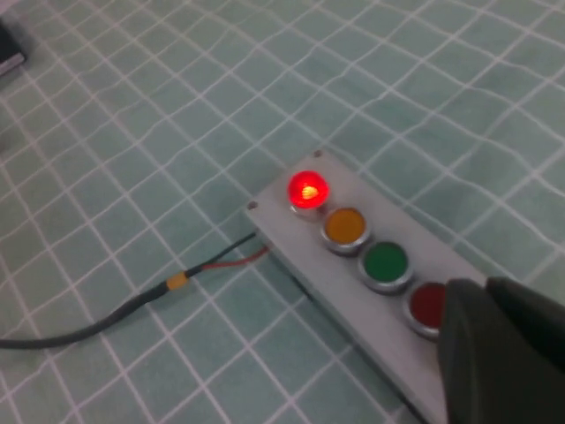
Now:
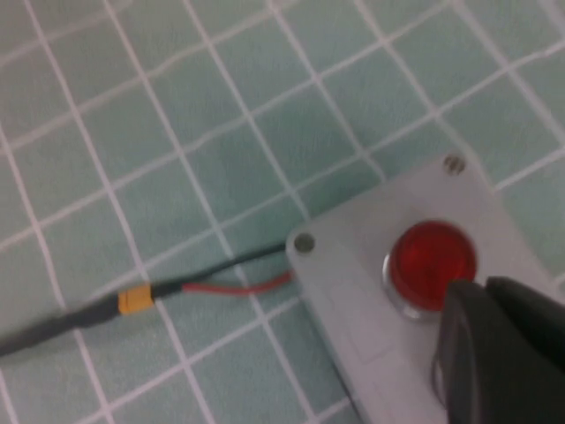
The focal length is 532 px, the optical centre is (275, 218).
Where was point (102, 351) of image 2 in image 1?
[163, 308]
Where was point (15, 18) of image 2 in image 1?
[81, 157]
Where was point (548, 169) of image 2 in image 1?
[388, 152]
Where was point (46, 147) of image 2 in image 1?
[111, 216]
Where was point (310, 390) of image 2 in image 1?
[284, 295]
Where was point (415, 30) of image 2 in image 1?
[305, 106]
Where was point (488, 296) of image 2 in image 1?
on the gripper
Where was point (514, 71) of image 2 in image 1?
[361, 111]
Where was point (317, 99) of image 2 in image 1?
[259, 152]
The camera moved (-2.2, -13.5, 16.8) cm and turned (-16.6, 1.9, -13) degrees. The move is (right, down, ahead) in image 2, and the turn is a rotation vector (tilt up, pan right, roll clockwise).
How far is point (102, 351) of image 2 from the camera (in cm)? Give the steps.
Match in image 1: (163, 308)
Lens distortion: small
Without the rotation = (163, 308) rotated by (16.6, -1.9, 13) degrees = (144, 124)
Disparity in y = 124 − 351 = -227 px
Pixels from centre = 124 − 218 = -94 px
Depth = (focal length × move down − pixels from centre × move ahead) / disparity = (532 × (-13.5) − (-94) × 16.8) / (-227) = (-7182 − (-1579.2)) / (-227) = -5602.8 / (-227) = 24.7 cm
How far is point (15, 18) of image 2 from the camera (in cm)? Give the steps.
Match in image 1: (81, 157)
Lens distortion: small
Without the rotation = (81, 157) rotated by (16.6, -1.9, 13) degrees = (81, -61)
Disparity in y = -61 − 18 = -79 px
Pixels from centre = -61 − 218 = -279 px
Depth = (focal length × move down − pixels from centre × move ahead) / disparity = (532 × (-13.5) − (-279) × 16.8) / (-79) = (-7182 − (-4687.2)) / (-79) = -2494.8 / (-79) = 31.6 cm
